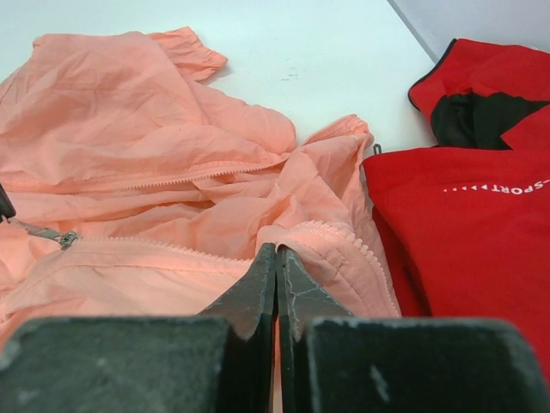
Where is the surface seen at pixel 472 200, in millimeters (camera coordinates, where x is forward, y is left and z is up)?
(334, -180, 5)

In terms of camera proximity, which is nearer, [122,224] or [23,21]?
[122,224]

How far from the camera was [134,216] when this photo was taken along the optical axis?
0.374 m

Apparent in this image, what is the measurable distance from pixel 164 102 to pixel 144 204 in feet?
0.393

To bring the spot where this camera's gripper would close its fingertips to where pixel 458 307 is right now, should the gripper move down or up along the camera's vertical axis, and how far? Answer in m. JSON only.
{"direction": "down", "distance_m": 0.056}

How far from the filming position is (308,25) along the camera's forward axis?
0.603m

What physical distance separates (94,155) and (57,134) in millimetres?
61

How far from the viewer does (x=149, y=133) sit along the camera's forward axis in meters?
0.399

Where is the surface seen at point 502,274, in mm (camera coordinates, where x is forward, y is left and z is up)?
(272, -170, -51)

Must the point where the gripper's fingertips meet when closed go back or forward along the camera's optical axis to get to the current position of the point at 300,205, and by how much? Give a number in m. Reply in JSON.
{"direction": "forward", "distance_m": 0.189}

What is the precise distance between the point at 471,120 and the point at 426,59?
197 millimetres

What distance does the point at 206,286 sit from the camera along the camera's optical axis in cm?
17.3

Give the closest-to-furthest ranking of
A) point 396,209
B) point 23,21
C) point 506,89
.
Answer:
point 396,209 → point 506,89 → point 23,21

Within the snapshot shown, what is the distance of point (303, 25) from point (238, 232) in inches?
16.74

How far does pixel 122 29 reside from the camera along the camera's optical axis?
1.788 ft

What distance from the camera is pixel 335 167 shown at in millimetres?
404

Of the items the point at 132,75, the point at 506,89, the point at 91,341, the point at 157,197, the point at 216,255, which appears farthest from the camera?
the point at 506,89

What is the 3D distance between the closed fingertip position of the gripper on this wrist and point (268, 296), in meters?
0.059

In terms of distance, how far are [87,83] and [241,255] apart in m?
0.269

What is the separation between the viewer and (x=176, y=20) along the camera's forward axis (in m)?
0.569

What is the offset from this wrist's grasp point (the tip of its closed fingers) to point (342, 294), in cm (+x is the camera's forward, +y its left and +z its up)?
(-1.0, -2.5, -1.6)

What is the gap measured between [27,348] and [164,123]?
407mm

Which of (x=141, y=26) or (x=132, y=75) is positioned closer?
(x=132, y=75)

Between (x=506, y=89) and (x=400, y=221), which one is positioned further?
(x=506, y=89)

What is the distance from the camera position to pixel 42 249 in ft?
1.161

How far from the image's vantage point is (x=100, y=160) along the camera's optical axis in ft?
1.255

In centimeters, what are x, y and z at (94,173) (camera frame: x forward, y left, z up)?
(38.5, 18.6, 3.4)
